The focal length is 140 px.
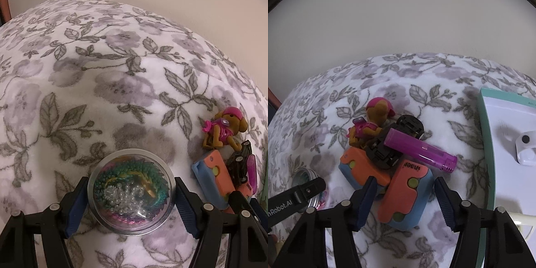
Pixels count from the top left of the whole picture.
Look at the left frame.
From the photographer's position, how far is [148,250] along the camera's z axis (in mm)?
107

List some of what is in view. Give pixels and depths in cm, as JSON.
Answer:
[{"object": "fleecy floral blanket", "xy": [62, 89], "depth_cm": 14.9}]

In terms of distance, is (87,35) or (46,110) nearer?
(46,110)

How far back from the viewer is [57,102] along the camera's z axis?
0.143 m

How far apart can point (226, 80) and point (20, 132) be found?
1.115ft

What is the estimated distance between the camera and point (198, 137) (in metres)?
0.160

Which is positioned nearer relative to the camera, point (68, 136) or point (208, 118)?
point (68, 136)

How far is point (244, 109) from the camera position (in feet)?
0.664

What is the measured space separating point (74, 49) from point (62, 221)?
0.224 metres

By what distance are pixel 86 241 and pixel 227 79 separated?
33.9cm

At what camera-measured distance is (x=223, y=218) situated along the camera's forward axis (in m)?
0.061

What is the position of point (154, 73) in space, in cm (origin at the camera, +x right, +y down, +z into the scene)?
(2.9, -8.5, 18.2)

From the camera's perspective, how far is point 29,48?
16.9 centimetres

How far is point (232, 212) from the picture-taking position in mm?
117

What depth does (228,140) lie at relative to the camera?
0.142 metres

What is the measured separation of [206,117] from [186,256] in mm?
181

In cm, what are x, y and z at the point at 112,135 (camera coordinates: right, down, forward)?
(-2.2, 0.2, 14.2)

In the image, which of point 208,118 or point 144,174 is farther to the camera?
point 208,118
